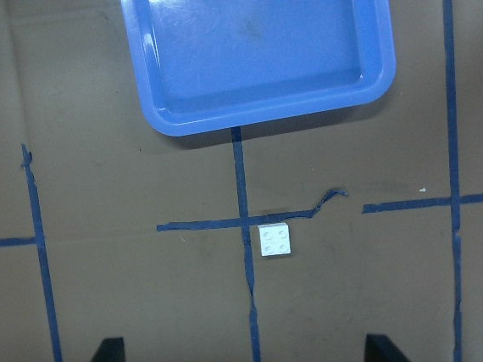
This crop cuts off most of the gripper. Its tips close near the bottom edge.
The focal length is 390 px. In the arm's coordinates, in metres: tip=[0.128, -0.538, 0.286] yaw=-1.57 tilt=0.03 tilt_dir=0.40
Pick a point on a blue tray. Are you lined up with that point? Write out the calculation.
Blue tray: at (220, 64)
Going straight down, the gripper lands at: (228, 238)
Offset right in the picture ~ -0.005 m
Offset up in the picture ~ 0.195 m
Picture right, in the arm's axes = (cos(yaw), sin(yaw)) = (cos(-1.57), sin(-1.57)) = (0.001, -1.000)
Picture up, in the arm's axes = (-sin(yaw), cos(yaw)) = (1.000, 0.001)
Move = offset right * picture right + offset up * picture up = -0.005 * (0.001, -1.000) + 0.195 * (1.000, 0.001) = (0.195, 0.005) m
New position = tip + move = (0.128, -0.538) + (0.195, 0.005) = (0.323, -0.533) m
Distance to move = sqrt(0.195**2 + 0.005**2) = 0.195 m
Lined up (within 0.02 m)? 0.195 >= 0.02, so no
